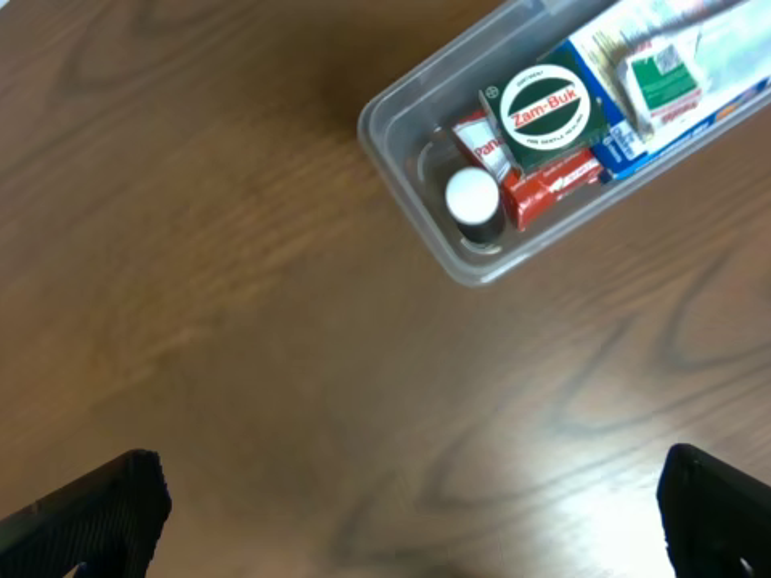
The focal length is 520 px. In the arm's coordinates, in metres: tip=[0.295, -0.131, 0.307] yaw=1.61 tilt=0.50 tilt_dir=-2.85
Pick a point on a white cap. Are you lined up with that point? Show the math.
White cap: pixel (471, 190)
Going straight down, the gripper lands at: (453, 346)
Error right in the picture ~ 0.014 m
Error up in the picture ~ 0.096 m
Picture right, in the arm's axes = (cos(yaw), sin(yaw)) = (cos(1.61), sin(1.61)) = (-0.039, 0.999)
Picture up, in the arm's axes = (-sin(yaw), cos(yaw)) = (-0.999, -0.039)
Move = error right * picture right + error up * picture up = 0.014 * (-0.039, 0.999) + 0.096 * (-0.999, -0.039) = (-0.096, 0.010) m
Goal = tip + move = (0.295, -0.131) + (-0.096, 0.010) = (0.199, -0.121) m
Distance to move = sqrt((-0.096)**2 + 0.010**2) = 0.097 m
Lined up (within 0.02 m)? 0.097 >= 0.02, so no
